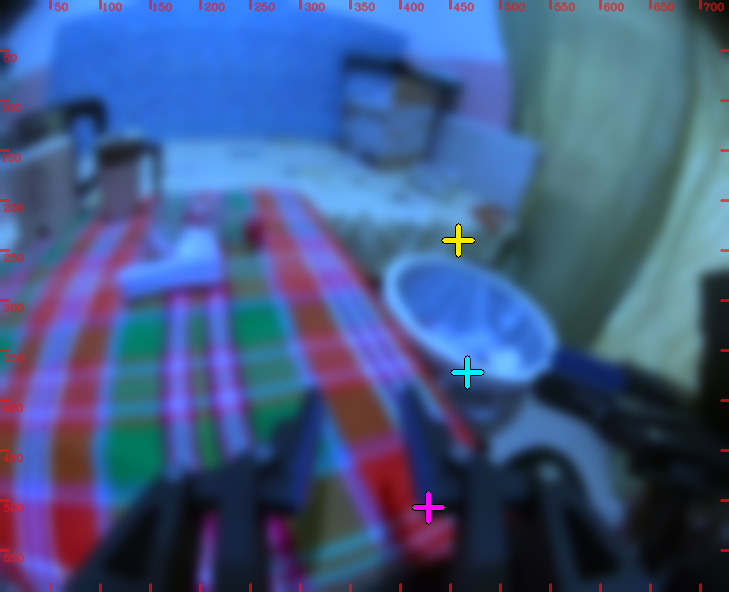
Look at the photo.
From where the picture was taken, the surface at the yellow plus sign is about 37.6 inches away.
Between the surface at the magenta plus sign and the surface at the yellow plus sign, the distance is 38.2 inches.
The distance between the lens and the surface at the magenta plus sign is 2.4 inches.
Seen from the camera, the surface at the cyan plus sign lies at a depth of 10.5 inches.
